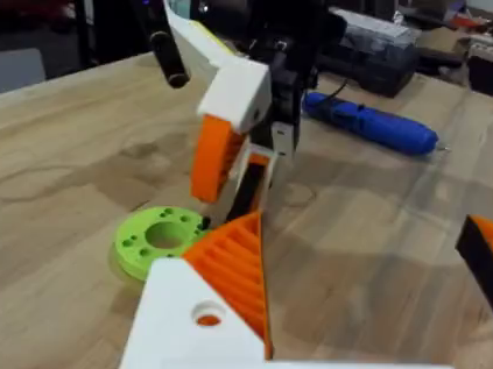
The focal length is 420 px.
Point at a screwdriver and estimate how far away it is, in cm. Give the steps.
Location: (384, 128)
Edges: (369, 140), (379, 111)
Size in pixels = sqrt((379 - 369)**2 + (140 - 111)**2) = 31 px
True size ~ 4.3 cm
Distance = focal length * true size / size in pixels = 420 * 4.3 / 31 = 58.3 cm
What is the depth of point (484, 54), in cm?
156.4
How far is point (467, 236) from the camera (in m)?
0.17
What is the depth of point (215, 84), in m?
0.29
